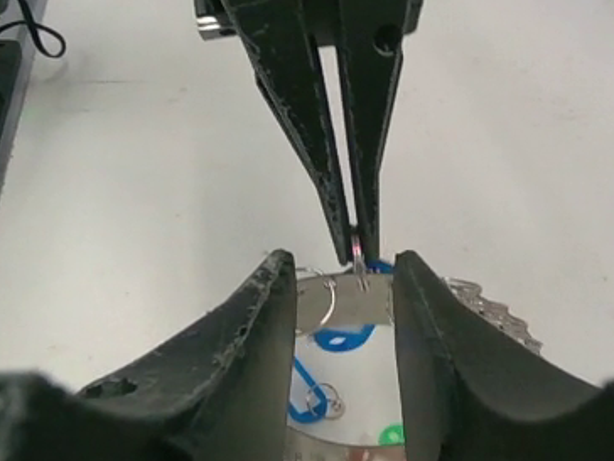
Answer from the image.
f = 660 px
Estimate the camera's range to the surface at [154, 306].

15.5 inches

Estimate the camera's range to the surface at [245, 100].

21.7 inches

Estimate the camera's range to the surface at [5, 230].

16.8 inches

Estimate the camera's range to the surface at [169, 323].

15.3 inches

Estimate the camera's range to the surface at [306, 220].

17.9 inches

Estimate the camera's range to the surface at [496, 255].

17.6 inches

